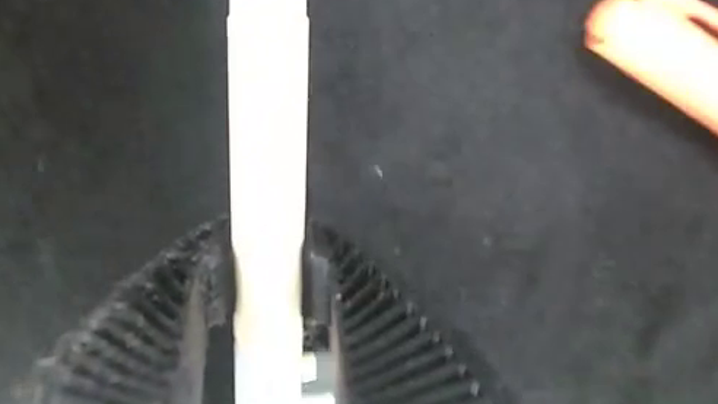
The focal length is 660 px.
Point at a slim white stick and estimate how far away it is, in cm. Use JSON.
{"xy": [269, 25], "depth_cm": 11.4}
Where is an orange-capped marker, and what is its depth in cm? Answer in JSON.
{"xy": [677, 44], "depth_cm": 12.5}
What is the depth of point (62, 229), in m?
0.143
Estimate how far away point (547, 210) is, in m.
0.142
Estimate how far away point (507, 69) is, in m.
0.133
